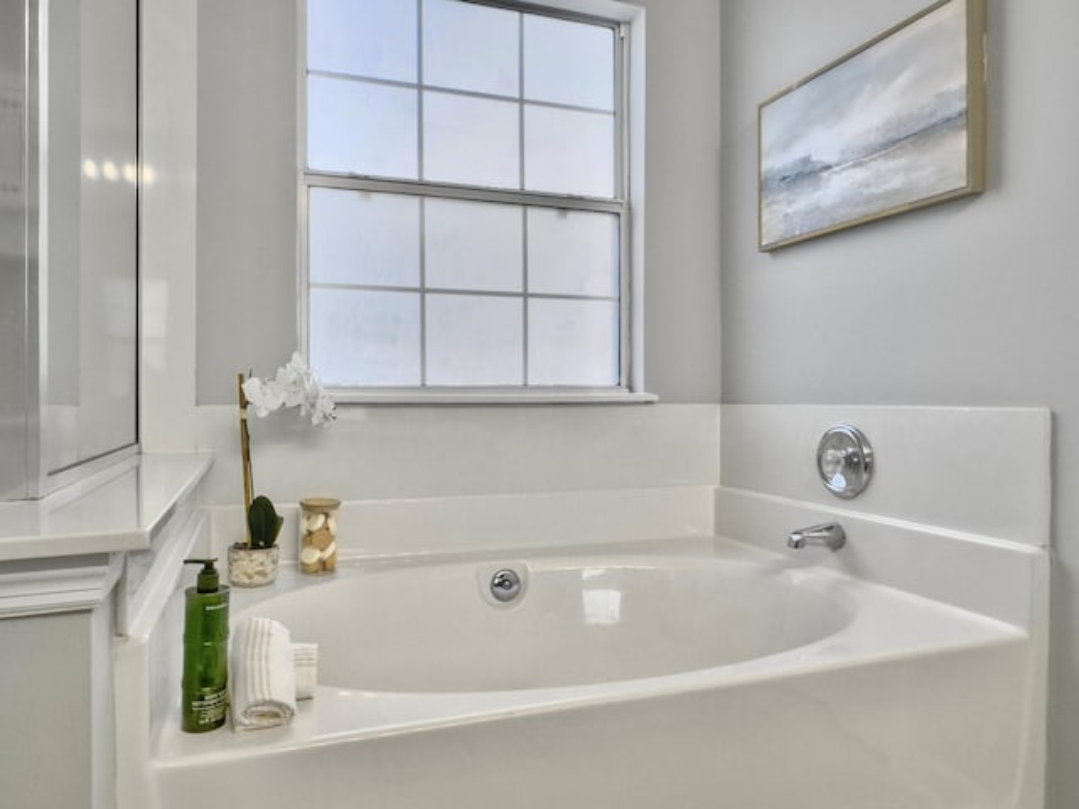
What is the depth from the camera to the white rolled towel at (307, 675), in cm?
111.5
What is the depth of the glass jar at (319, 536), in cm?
187.2
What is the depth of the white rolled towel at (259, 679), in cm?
100.7
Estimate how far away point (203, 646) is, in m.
1.019
